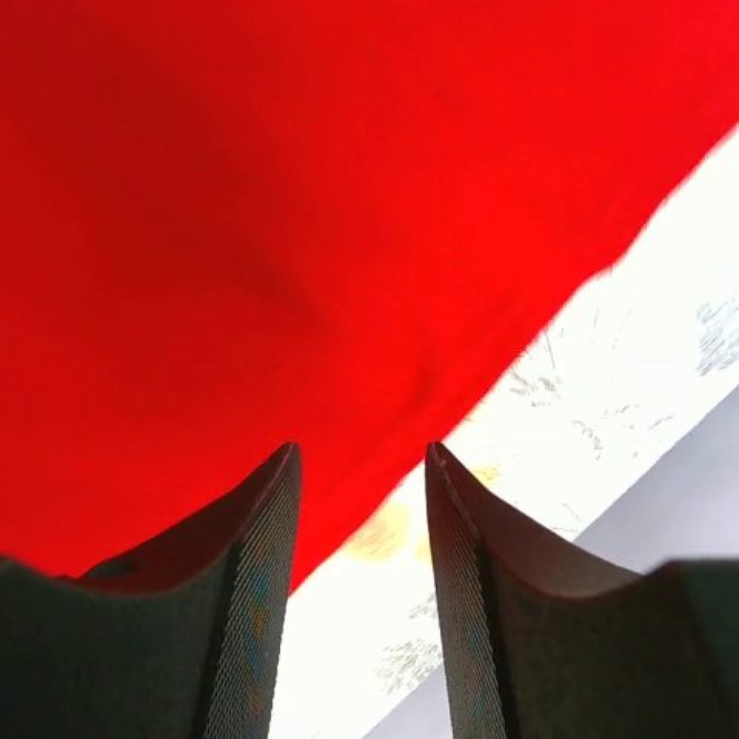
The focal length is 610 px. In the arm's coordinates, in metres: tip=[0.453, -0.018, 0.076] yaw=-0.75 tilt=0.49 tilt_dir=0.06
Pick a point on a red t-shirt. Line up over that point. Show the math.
Red t-shirt: at (187, 237)
Spot straight below the gripper: (289, 330)
Gap right in the picture ~ -0.030 m
Gap up in the picture ~ 0.036 m
Picture right, in the arm's axes = (cos(yaw), sin(yaw)) = (cos(-0.75), sin(-0.75)) = (0.732, -0.682)
Picture up, in the arm's axes = (-sin(yaw), cos(yaw)) = (0.682, 0.732)
Move = gap right * picture right + gap up * picture up = -0.030 * (0.732, -0.682) + 0.036 * (0.682, 0.732) = (0.003, 0.047) m
Target = tip + move = (0.453, -0.018) + (0.003, 0.047) = (0.456, 0.029) m
Distance to move = sqrt(0.003**2 + 0.047**2) = 0.047 m
Already lined up (within 0.02 m)? 0.047 >= 0.02, so no
